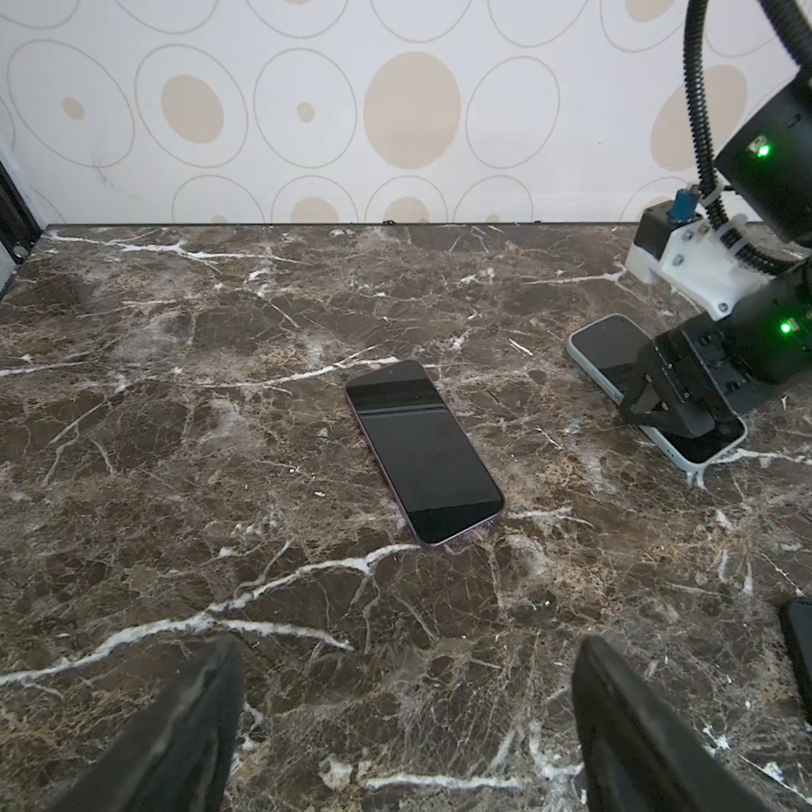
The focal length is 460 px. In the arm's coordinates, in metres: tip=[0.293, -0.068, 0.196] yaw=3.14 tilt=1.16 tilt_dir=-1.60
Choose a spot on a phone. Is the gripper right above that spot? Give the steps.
Phone: at (432, 466)
Spot straight below the gripper: (380, 756)
Error right in the image ≈ 0.033 m
Error up in the image ≈ 0.161 m
Image right, in the arm's axes = (cos(yaw), sin(yaw)) = (cos(3.14), sin(3.14)) = (-1.000, 0.002)
Image up, in the arm's axes = (-sin(yaw), cos(yaw)) = (-0.002, -1.000)
Move = error right × image right + error up × image up = 0.033 × (-1.000, 0.002) + 0.161 × (-0.002, -1.000) = (-0.033, -0.161) m
Goal = tip + move = (0.293, -0.068) + (-0.033, -0.161) = (0.260, -0.229) m
Distance to move = √((-0.033)² + (-0.161)²) = 0.164 m
Lined up (within 0.02 m)? 0.164 ≥ 0.02, so no
